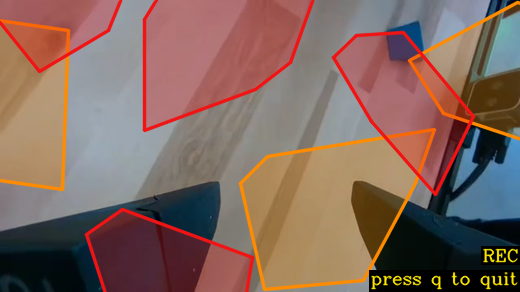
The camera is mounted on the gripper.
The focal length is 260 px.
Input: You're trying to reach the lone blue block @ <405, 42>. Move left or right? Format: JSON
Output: {"estimate": "right"}
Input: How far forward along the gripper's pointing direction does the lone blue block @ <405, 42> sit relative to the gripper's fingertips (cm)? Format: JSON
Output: {"estimate_cm": 17.3}
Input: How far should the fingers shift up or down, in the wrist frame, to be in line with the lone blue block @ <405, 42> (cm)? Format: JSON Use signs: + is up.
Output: {"up_cm": 6.6}
